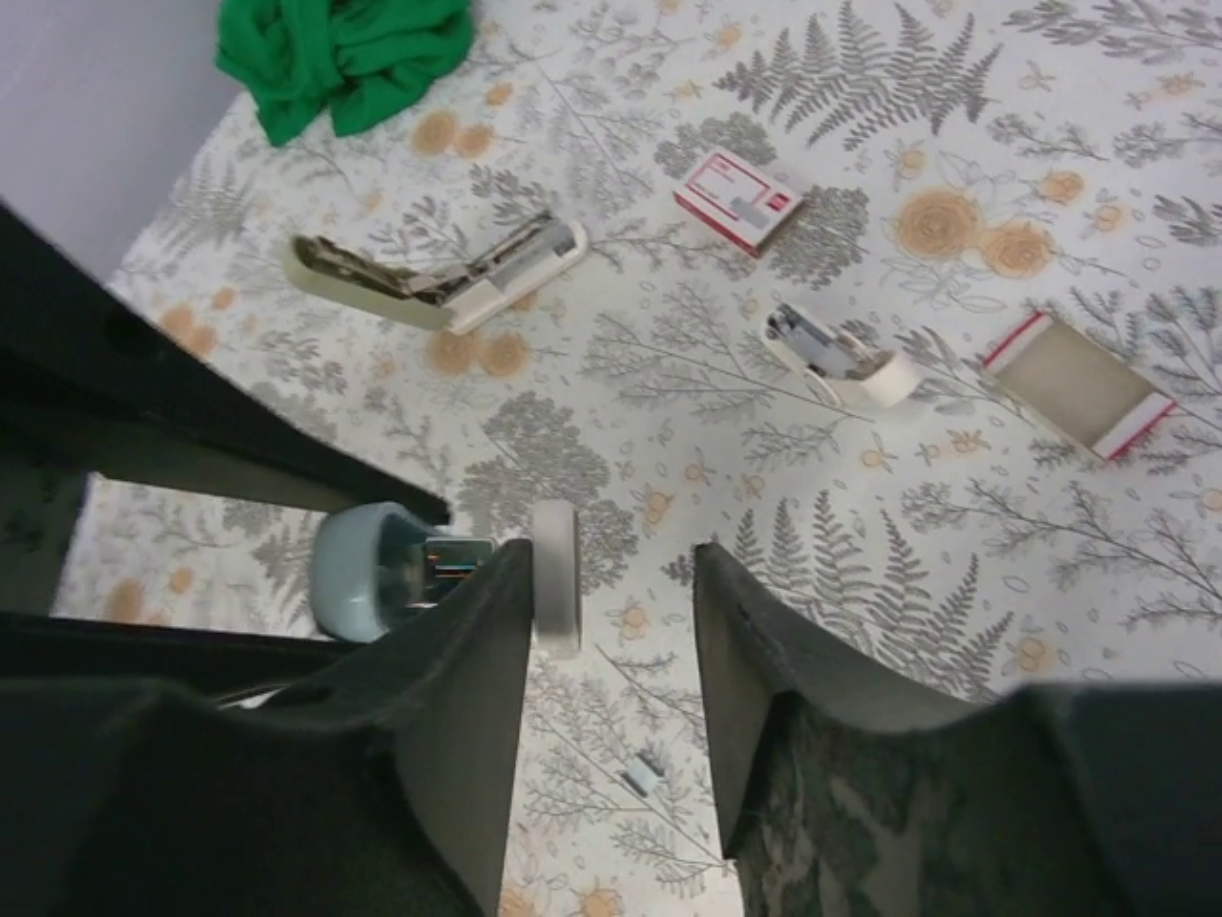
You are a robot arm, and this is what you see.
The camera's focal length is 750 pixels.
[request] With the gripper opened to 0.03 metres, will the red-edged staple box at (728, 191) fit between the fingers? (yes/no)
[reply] No
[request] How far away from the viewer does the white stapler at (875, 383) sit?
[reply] About 0.299 metres
